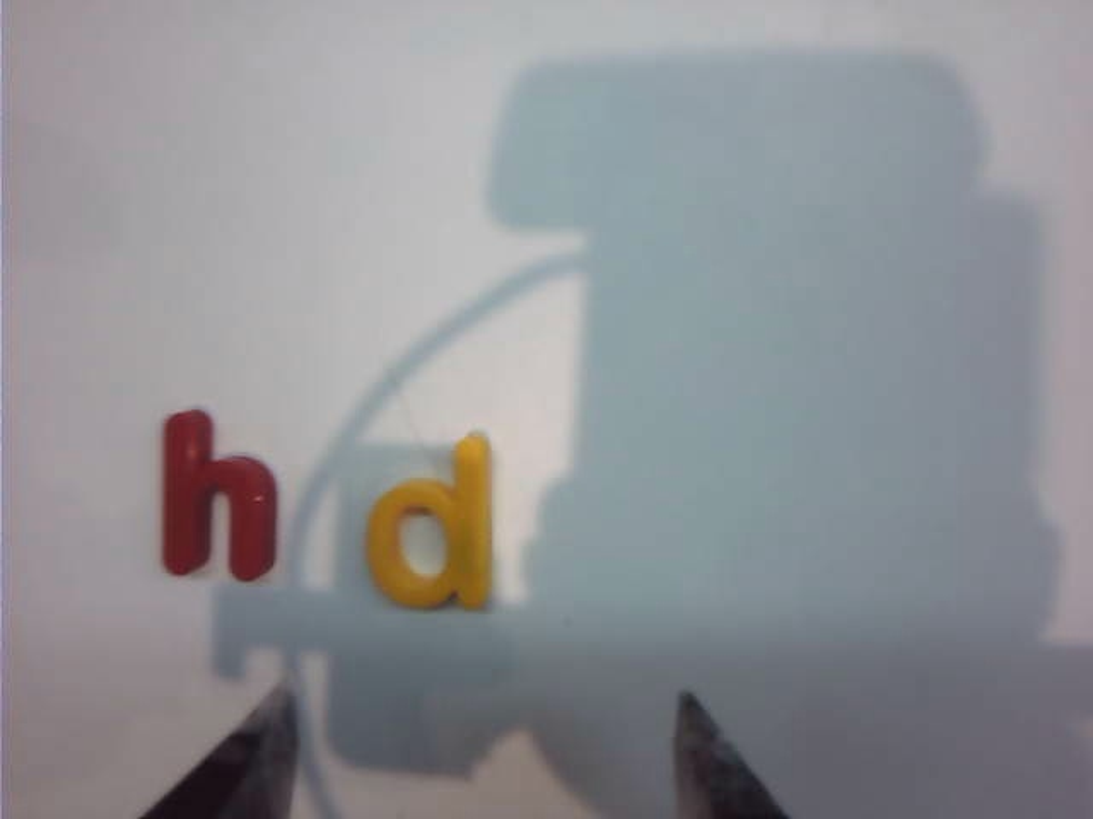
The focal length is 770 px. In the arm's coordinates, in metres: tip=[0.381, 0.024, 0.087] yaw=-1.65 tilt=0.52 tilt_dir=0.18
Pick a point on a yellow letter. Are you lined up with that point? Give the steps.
Yellow letter: pixel (461, 507)
Spot straight below the gripper: (554, 586)
Error right in the picture: about -0.017 m
Error up in the picture: about 0.016 m
Picture right, in the arm's axes = (cos(yaw), sin(yaw)) = (cos(-1.65), sin(-1.65)) = (-0.079, -0.997)
Picture up, in the arm's axes = (-sin(yaw), cos(yaw)) = (0.997, -0.079)
Move = error right * picture right + error up * picture up = -0.017 * (-0.079, -0.997) + 0.016 * (0.997, -0.079) = (0.017, 0.016) m
Goal = tip + move = (0.381, 0.024) + (0.017, 0.016) = (0.398, 0.040) m
Length of the move = sqrt(0.017^2 + 0.016^2) = 0.023 m
Lined up (within 0.02 m)? 0.023 >= 0.02, so no
